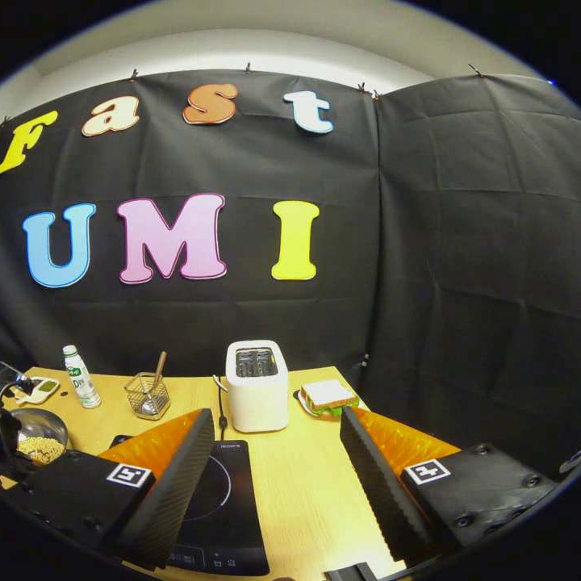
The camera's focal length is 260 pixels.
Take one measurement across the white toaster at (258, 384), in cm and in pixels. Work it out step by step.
Physical size ≈ 11.4 cm
Opposite edges: (228, 387), (288, 383)
Apparent size = sqrt((288 - 228)^2 + (387 - 383)^2) = 60 px
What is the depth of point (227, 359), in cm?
56.6
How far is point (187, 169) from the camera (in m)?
0.777
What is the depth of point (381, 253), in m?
0.968
